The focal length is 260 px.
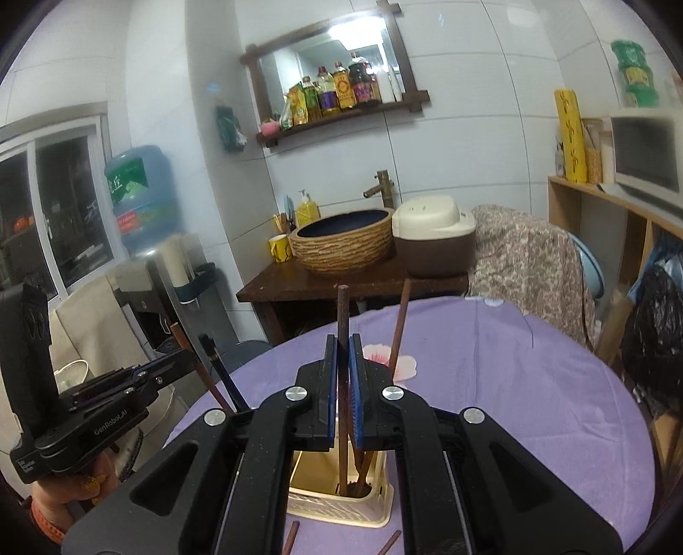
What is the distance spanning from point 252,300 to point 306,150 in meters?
0.690

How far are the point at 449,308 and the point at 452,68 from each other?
3.169ft

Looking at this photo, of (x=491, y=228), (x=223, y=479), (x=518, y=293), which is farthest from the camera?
(x=491, y=228)

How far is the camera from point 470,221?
633mm

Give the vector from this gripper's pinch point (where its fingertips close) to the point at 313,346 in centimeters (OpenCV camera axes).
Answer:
(-6.0, 10.8, 39.1)

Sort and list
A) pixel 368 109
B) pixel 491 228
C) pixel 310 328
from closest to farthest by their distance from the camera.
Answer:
1. pixel 491 228
2. pixel 368 109
3. pixel 310 328

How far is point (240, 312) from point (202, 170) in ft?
1.955

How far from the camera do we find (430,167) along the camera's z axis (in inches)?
38.28

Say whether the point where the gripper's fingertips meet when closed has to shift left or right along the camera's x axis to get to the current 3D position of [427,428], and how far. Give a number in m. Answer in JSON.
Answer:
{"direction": "right", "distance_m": 0.023}

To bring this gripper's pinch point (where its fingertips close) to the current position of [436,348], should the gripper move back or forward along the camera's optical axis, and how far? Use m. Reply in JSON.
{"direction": "forward", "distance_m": 0.299}

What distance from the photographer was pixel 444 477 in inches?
1.76

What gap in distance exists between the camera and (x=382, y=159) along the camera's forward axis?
1013mm

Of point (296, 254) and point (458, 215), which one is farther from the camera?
point (296, 254)

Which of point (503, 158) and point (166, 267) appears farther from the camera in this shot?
point (503, 158)

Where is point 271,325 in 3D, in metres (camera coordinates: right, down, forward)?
(-0.270, 0.192, 0.963)

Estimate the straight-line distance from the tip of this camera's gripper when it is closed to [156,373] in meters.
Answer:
0.131

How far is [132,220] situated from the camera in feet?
2.299

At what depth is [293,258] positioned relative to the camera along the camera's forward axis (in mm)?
1127

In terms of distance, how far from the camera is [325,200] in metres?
1.154

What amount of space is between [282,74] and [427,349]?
1248 mm

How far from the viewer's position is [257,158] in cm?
108.2

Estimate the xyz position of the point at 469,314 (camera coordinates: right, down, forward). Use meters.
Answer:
(0.252, 0.076, 0.475)

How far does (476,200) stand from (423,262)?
0.545m

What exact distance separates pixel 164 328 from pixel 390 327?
2.871 feet

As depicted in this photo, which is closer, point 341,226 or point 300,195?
point 341,226

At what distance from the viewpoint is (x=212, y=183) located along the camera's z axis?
824 millimetres

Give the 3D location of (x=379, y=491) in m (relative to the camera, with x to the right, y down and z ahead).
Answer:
(0.028, 0.162, 0.147)
